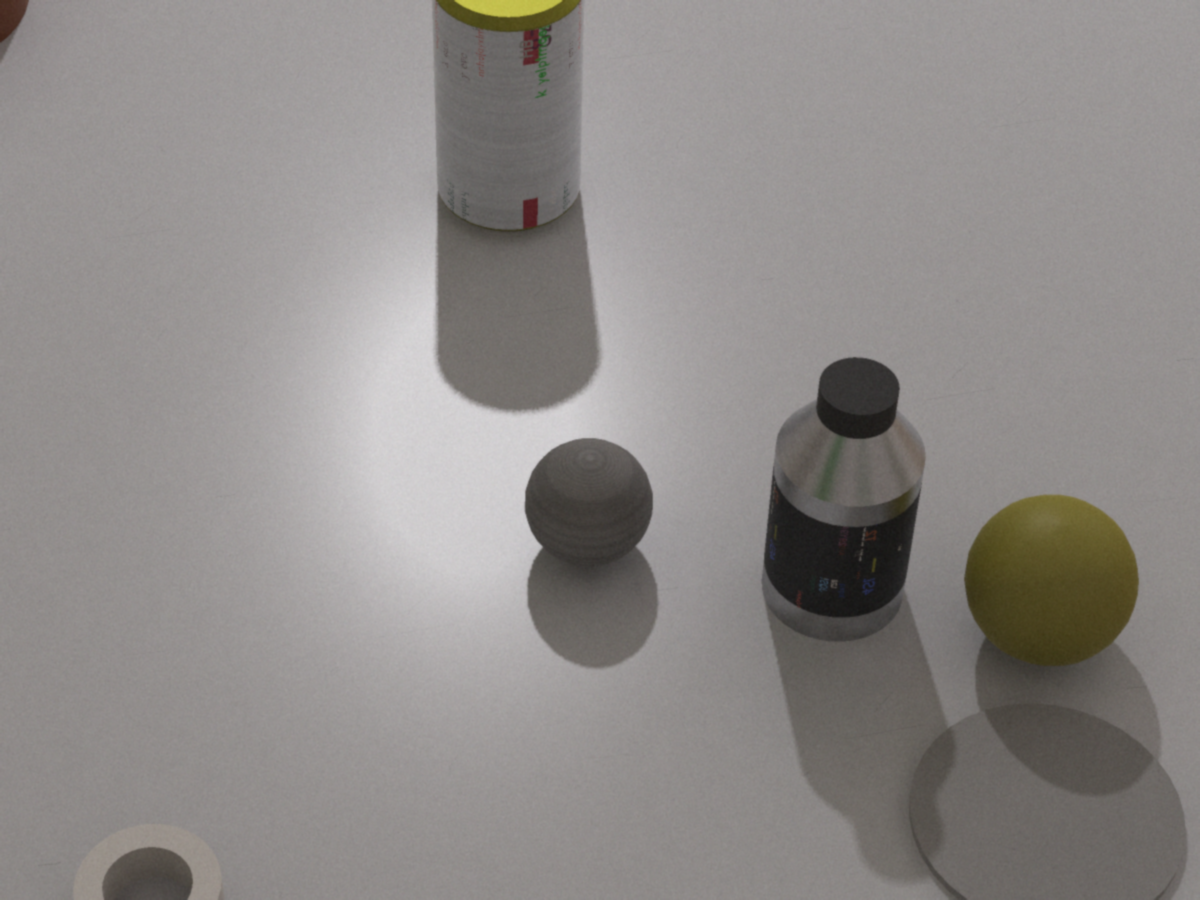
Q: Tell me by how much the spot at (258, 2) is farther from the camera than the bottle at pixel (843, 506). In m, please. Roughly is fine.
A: Roughly 0.33 m
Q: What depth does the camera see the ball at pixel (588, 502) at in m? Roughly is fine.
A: Roughly 1.04 m
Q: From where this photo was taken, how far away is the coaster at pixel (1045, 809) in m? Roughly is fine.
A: Roughly 0.99 m
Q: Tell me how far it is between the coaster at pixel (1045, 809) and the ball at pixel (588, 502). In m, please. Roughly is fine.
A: Roughly 0.21 m
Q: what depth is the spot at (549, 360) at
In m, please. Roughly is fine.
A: Roughly 1.15 m
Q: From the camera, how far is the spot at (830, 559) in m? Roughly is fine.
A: Roughly 1.01 m
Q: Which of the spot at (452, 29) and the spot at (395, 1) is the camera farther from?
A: The spot at (395, 1)
